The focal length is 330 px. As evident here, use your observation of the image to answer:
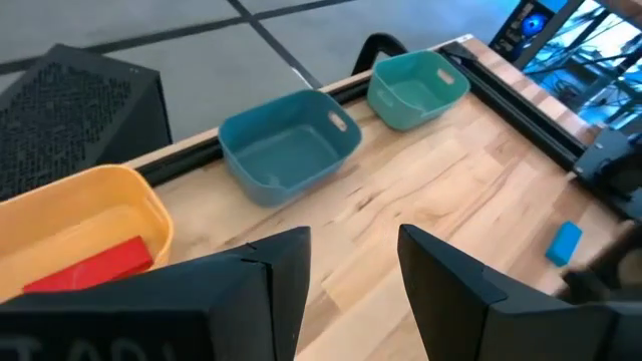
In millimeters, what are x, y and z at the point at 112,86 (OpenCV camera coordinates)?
(-491, -226, 748)

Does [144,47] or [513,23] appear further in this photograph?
[513,23]

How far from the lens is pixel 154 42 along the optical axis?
1.71 metres

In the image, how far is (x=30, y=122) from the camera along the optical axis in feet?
2.13

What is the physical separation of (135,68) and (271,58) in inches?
45.55

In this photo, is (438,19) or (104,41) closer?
(104,41)

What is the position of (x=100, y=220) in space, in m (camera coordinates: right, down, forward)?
(-0.217, 0.035, 0.313)

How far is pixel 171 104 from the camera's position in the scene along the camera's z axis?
149.9cm

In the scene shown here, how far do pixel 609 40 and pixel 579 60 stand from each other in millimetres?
461

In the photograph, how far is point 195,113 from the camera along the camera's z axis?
1502 millimetres

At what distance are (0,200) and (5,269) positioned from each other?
408mm

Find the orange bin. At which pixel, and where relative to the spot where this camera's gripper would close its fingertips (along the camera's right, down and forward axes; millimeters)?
[111, 196], offset (-214, -8, 200)

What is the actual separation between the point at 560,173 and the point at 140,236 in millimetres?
626

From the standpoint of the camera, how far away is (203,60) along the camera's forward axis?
1.72 metres

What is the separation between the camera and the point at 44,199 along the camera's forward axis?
0.27m

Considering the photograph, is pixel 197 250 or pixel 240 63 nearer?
pixel 197 250

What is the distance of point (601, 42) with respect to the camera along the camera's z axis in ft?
7.97

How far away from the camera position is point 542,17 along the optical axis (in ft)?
6.77
